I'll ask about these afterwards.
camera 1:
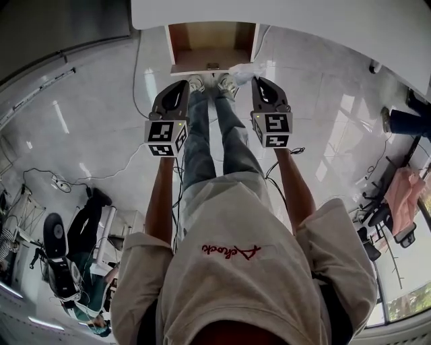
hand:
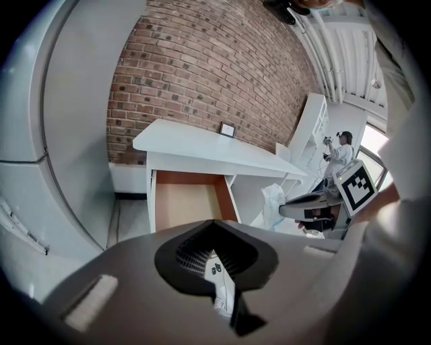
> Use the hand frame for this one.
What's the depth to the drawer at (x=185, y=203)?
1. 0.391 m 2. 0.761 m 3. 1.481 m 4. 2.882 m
1. 0.391 m
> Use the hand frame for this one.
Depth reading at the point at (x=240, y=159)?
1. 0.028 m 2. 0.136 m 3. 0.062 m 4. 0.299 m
4. 0.299 m
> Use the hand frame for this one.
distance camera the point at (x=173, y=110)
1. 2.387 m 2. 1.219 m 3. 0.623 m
3. 0.623 m
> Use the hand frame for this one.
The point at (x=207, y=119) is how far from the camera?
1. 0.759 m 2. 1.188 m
1. 0.759 m
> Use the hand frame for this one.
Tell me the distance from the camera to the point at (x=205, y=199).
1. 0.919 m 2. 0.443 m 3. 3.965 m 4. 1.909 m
2. 0.443 m
